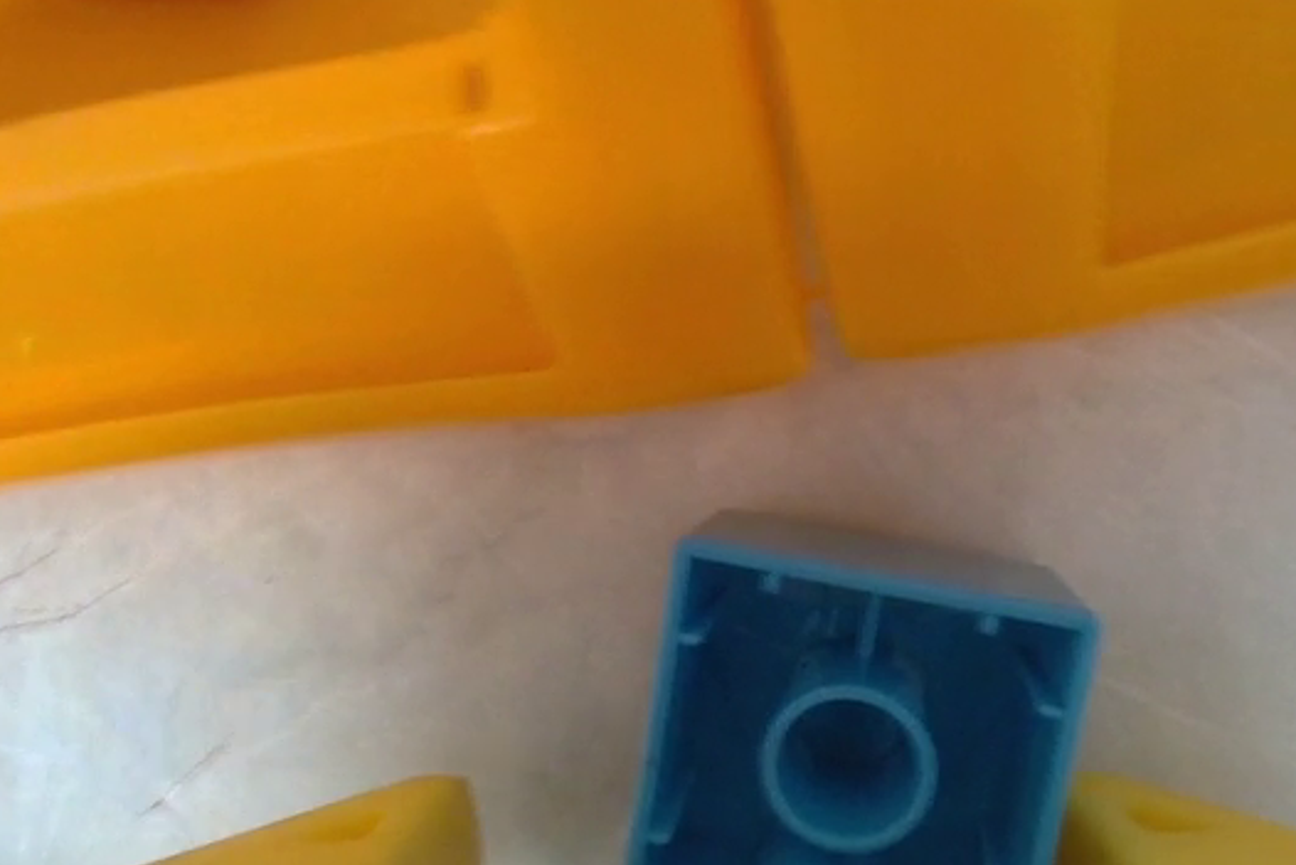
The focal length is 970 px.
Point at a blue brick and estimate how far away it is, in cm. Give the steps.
Position in the image: (851, 678)
Edges: (642, 772), (1056, 838)
Apparent span = √((1056 - 642)² + (838 - 772)²) = 419 px
Physical span ≈ 3.2 cm
Depth = focal length × physical span / apparent span = 970 × 3.2 / 419 = 7.4 cm
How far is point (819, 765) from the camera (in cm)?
8.1
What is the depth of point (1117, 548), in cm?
9.1
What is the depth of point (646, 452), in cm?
9.7
